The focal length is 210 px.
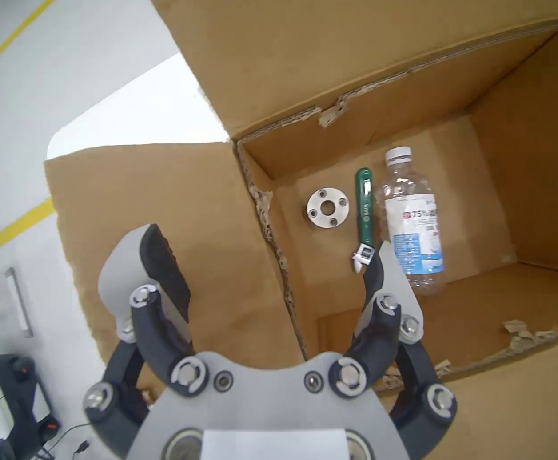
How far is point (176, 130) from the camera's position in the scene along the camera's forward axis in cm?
35.8

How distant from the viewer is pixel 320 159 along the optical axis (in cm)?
29.7

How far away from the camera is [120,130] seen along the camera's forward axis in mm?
376

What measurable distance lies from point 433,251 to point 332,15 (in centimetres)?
24.4

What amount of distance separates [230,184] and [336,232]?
0.199 m

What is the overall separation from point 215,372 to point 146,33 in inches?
64.08

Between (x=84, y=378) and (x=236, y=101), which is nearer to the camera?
(x=236, y=101)

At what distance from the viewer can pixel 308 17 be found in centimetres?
12.5

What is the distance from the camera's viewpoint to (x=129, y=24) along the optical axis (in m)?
1.054

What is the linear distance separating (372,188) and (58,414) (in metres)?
2.235

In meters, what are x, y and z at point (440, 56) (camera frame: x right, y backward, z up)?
(0.123, -0.153, 0.132)

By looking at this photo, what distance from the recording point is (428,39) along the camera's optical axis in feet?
0.460

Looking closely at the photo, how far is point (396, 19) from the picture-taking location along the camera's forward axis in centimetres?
12.9

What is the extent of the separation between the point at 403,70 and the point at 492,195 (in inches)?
9.74

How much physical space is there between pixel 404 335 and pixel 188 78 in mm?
456

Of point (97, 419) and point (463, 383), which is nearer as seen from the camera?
point (97, 419)

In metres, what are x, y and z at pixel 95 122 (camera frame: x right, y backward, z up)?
(-0.359, -0.385, 0.211)

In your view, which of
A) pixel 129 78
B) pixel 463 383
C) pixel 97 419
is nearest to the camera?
pixel 97 419

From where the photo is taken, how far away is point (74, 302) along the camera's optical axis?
1136 mm

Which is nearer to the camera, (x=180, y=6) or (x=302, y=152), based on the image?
(x=180, y=6)

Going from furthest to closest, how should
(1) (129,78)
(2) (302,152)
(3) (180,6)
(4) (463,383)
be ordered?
(1) (129,78) → (2) (302,152) → (4) (463,383) → (3) (180,6)

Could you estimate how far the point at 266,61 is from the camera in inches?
5.65

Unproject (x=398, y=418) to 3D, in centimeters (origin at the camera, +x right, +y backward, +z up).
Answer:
(3.9, -6.4, -6.1)
